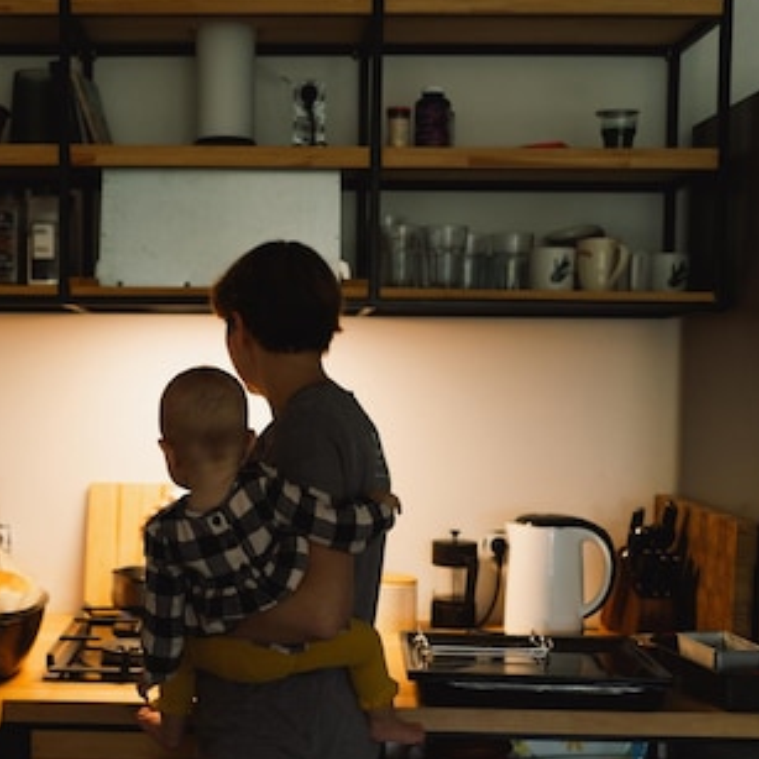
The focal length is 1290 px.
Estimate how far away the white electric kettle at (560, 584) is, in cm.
273.2
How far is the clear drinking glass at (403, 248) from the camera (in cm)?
271.3
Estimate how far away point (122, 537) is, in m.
3.02
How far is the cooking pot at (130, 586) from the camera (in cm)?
292.0
